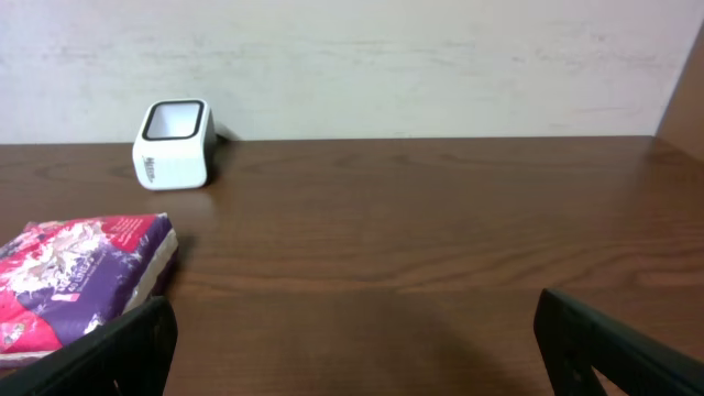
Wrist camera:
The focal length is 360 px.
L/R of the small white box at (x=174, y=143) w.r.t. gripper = left
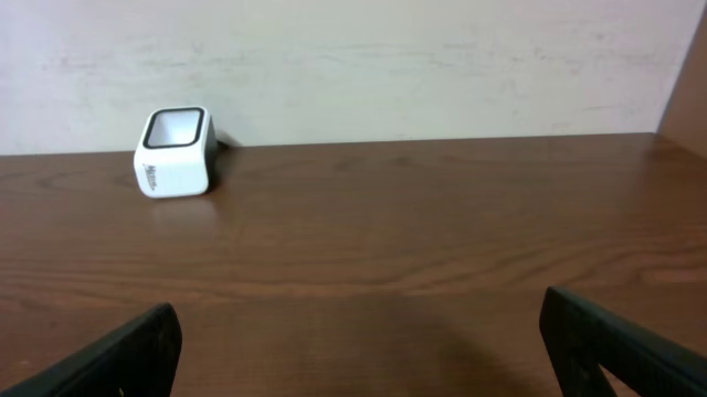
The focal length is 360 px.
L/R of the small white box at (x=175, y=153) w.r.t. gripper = left
